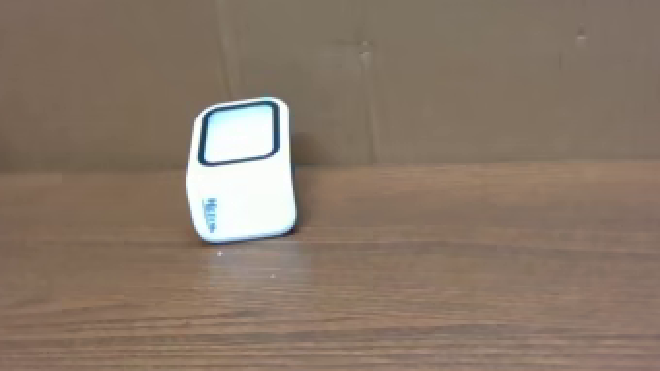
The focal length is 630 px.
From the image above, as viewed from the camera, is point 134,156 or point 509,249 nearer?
point 509,249

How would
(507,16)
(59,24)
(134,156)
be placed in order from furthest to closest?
(134,156), (59,24), (507,16)

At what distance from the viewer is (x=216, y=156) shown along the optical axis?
53.9 centimetres

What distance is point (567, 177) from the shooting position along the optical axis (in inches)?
22.35

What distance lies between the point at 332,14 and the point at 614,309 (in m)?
0.359

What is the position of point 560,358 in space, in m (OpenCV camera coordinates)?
(0.131, 0.099, 0.363)

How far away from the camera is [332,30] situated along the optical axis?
23.87 inches

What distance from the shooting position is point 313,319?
0.426 metres

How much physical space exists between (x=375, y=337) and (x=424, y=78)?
0.289 meters

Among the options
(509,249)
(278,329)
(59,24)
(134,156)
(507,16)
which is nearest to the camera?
(278,329)

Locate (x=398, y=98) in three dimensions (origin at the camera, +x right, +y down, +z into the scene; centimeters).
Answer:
(6.6, -8.5, 61.8)

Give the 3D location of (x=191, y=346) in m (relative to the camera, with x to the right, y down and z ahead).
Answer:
(-0.093, 0.108, 0.416)

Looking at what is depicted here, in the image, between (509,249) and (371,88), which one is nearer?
(509,249)

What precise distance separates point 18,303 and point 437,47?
42.4 cm

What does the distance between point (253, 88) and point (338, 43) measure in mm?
106

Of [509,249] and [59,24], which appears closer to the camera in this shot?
[509,249]

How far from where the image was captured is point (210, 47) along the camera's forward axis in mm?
650

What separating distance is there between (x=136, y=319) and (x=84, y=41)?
0.376m

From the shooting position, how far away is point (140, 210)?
0.626 m

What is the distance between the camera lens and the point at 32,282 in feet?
1.713

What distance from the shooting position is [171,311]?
0.458 metres

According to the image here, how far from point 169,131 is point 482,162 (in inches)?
13.53

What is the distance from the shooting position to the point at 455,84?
597 mm
